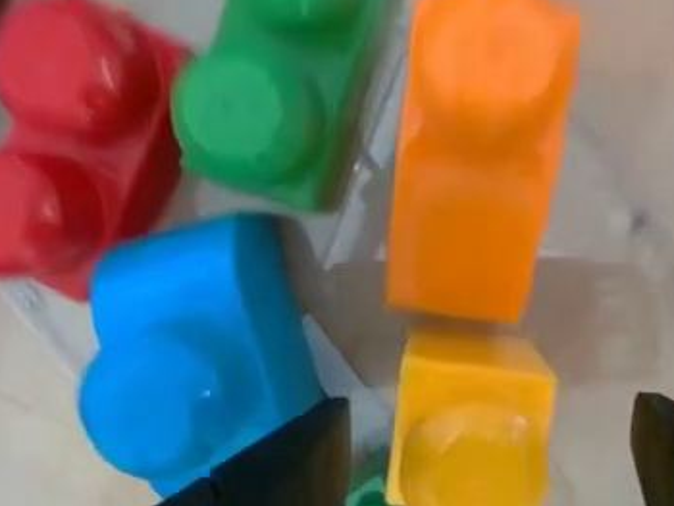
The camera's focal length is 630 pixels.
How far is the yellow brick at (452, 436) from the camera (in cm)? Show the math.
True size ≈ 2.7 cm
Endpoints: (395, 430), (546, 447)
Apparent size = √((546 - 395)² + (447 - 430)²) = 152 px
Depth = focal length · true size / apparent size = 630 · 2.7 / 152 = 11.2 cm
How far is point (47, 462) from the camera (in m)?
0.17
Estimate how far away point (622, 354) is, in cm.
15.8
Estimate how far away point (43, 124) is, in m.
0.12
